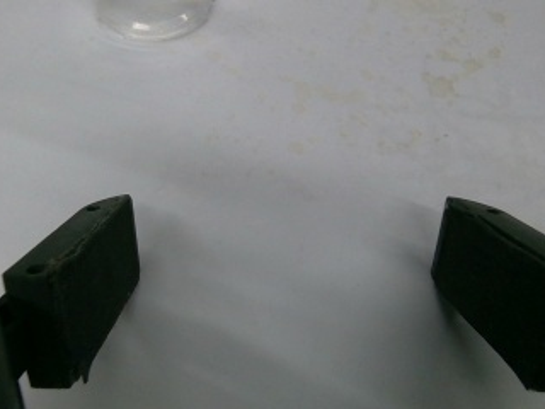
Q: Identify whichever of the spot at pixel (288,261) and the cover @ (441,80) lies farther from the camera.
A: Farther: the cover @ (441,80)
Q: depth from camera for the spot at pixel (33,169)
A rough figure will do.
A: 4 inches from the camera.
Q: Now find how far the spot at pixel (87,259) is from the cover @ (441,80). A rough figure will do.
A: That's roughly 5 inches.
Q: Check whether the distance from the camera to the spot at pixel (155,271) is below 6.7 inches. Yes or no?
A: Yes
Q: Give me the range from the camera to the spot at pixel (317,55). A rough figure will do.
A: Looks like 6 inches.
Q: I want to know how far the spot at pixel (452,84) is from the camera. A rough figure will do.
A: The camera is 5 inches from the spot at pixel (452,84).
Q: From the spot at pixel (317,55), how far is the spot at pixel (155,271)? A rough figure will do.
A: Roughly 4 inches in a straight line.
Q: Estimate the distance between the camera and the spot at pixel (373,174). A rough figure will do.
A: Looks like 5 inches.
